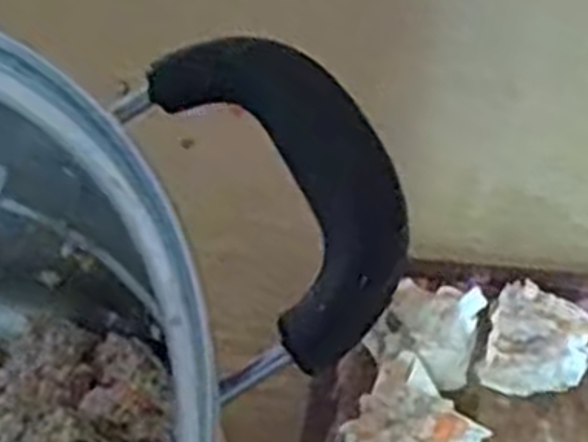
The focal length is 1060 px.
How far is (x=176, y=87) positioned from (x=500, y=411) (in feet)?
0.495

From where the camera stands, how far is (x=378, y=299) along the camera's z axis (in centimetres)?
22.5

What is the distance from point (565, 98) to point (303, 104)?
0.212 m

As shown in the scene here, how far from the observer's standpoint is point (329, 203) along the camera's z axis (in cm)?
23.6

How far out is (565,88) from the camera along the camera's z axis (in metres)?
0.434

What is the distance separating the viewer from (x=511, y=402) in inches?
13.25

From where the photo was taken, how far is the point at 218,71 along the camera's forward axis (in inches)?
10.36

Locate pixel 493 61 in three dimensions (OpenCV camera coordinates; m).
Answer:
(0.085, -0.069, 0.447)

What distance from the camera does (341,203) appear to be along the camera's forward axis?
0.234 m

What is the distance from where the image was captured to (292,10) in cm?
67.6

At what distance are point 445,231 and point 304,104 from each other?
15.3 centimetres

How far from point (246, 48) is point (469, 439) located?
13.9 centimetres

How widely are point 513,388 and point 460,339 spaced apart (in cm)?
2.6

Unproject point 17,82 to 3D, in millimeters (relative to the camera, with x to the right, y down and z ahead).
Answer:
(-66, -34, 268)

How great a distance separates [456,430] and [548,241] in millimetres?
102

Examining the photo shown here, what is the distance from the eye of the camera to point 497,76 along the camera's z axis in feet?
1.448

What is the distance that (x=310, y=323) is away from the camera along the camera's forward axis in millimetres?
224

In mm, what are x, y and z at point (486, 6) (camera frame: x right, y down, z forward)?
(86, -96, 466)
